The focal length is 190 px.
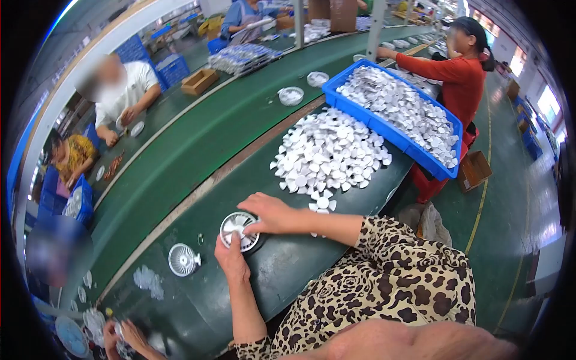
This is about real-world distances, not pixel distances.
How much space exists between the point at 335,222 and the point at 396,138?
1.282 ft

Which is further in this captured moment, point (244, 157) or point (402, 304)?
point (244, 157)

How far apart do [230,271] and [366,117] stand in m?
0.607

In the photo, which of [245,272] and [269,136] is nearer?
[245,272]

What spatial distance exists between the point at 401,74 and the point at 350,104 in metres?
0.489

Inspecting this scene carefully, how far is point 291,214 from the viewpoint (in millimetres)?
359

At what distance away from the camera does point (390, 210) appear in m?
1.170

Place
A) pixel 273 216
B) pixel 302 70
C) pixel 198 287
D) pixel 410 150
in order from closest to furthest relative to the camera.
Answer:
pixel 273 216 → pixel 198 287 → pixel 410 150 → pixel 302 70

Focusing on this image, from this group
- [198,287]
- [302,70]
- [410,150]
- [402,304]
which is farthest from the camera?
[302,70]

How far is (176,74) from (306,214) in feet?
8.994

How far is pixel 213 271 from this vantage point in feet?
1.390

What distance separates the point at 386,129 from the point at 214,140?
60.0 cm

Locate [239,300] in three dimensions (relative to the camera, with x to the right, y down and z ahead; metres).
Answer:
(-0.110, 0.254, 0.328)

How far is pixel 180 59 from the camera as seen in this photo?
70.39 inches

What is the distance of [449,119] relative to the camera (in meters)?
0.521

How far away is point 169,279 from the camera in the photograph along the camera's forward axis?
401 mm

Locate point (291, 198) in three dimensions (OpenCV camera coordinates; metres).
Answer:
(0.003, 0.041, 0.507)

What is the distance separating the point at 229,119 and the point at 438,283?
2.432 ft

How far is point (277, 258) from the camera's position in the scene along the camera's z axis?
1.439 feet

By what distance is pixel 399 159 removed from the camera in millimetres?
537

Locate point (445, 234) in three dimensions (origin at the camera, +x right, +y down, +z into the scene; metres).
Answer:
(0.946, 0.311, 0.790)

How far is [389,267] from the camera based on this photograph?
23.8 centimetres

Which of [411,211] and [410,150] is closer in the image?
[410,150]
